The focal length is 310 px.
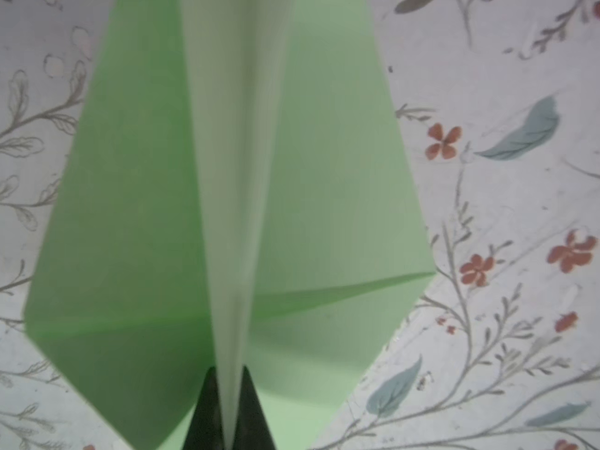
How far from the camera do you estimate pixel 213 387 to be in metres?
0.081

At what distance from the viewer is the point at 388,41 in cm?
10.4

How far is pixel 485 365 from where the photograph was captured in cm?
15.3

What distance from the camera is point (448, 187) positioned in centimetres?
12.4

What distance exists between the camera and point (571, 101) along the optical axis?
12.4 cm

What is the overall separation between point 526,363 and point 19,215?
20.7 centimetres

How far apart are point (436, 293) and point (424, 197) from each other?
38 millimetres

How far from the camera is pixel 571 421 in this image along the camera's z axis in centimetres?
17.2

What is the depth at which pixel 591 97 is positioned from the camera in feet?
0.411

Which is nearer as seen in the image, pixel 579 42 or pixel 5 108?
pixel 5 108

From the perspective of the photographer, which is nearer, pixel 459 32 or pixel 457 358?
pixel 459 32

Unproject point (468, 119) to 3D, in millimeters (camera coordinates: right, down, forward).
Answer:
(54, -34, 118)

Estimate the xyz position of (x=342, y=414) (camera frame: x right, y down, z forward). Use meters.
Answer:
(0.016, 0.076, 0.146)

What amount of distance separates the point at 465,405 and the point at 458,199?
88mm

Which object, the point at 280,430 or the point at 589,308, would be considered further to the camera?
the point at 589,308

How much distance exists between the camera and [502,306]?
14.5 centimetres

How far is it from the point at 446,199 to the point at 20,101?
14.9 cm

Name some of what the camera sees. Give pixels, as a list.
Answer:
- paper plane (139, 220)
